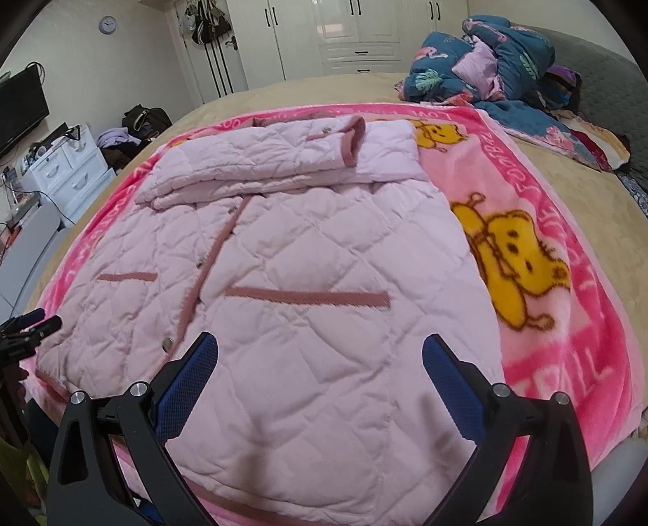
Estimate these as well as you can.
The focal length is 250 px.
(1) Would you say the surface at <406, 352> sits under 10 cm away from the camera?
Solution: No.
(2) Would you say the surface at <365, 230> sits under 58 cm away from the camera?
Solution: Yes.
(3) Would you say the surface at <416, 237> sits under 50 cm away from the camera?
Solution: Yes.
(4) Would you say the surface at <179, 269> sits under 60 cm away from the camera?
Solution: Yes.
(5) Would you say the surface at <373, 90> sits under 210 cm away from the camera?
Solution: Yes.
